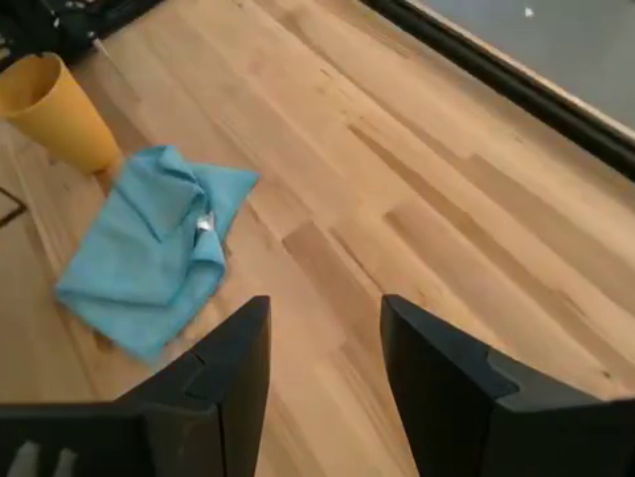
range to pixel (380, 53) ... 0.52 m.
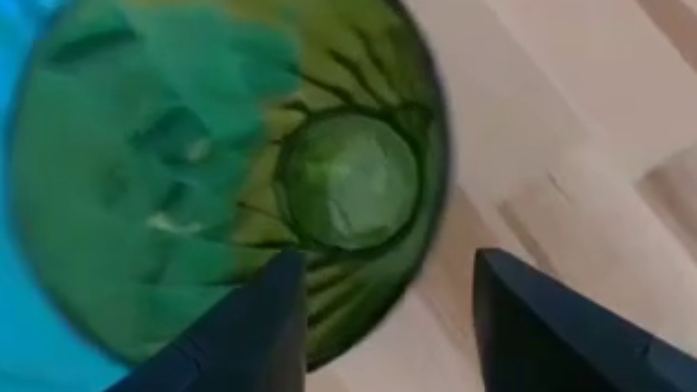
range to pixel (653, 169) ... 0.28 m.
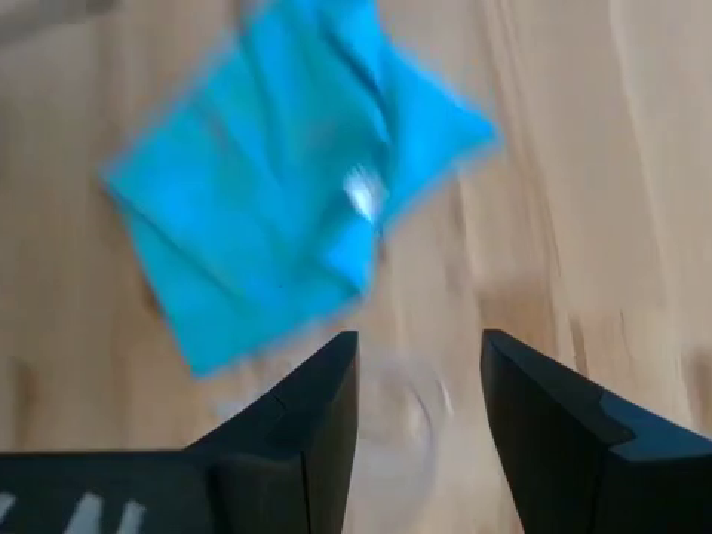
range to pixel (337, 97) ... 0.27 m.
